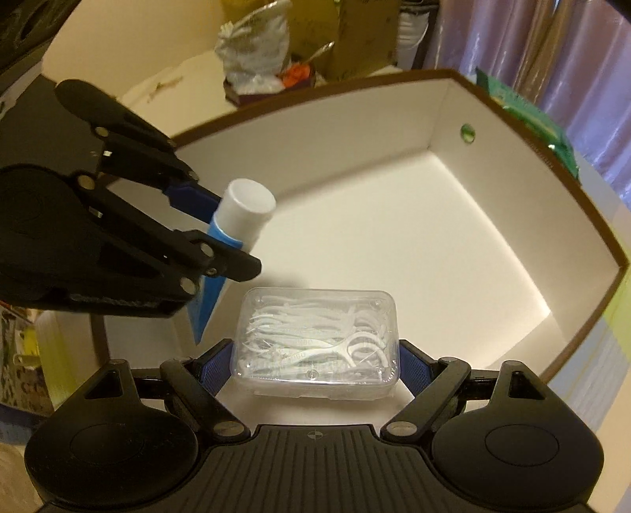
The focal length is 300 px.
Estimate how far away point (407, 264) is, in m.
0.256
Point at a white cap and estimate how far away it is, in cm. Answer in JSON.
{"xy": [246, 207], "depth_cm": 14.2}
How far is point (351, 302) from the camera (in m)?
0.143
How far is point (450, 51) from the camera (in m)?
1.037
